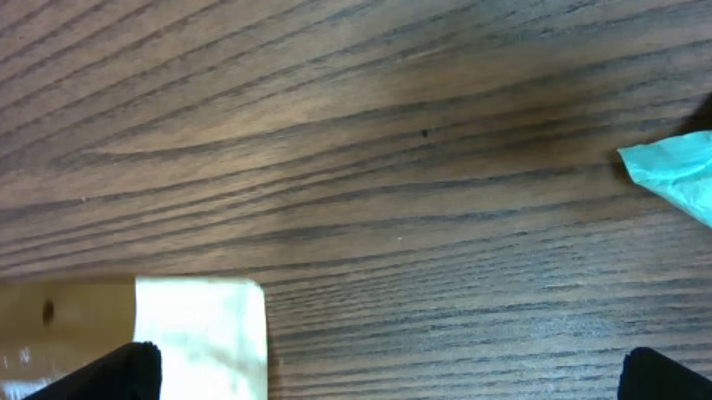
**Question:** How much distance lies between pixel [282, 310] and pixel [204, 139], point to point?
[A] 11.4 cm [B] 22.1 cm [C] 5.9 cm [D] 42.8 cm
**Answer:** C

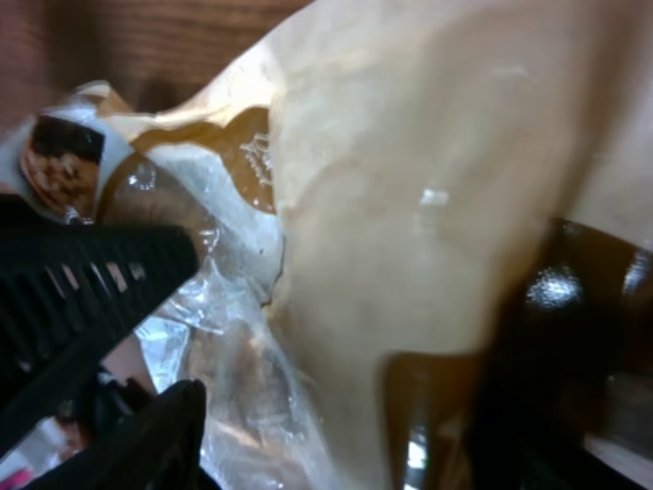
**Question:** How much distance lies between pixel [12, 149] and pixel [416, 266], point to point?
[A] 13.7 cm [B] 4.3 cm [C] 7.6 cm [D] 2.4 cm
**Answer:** A

